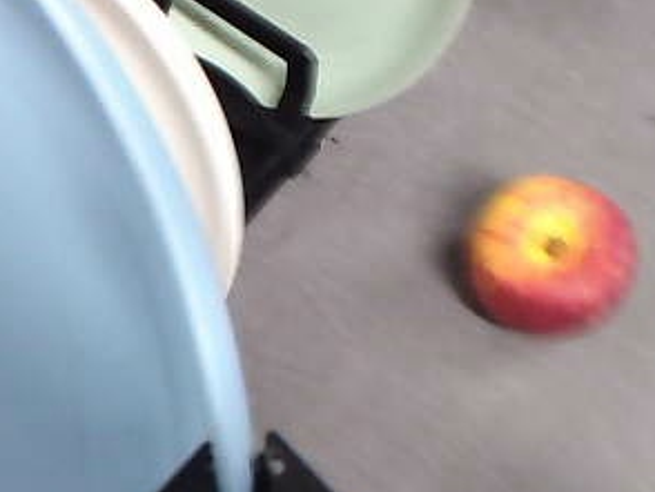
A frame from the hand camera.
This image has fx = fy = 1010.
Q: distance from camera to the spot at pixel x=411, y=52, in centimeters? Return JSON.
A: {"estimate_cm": 47.1}
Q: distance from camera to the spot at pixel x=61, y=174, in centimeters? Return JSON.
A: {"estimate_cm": 14.4}
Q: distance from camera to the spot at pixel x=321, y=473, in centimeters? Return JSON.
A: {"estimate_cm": 46.7}
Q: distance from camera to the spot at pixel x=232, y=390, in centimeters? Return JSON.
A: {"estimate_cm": 11.3}
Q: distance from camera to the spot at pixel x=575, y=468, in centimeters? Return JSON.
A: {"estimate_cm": 47.4}
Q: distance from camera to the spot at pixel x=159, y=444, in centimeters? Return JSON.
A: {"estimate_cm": 14.3}
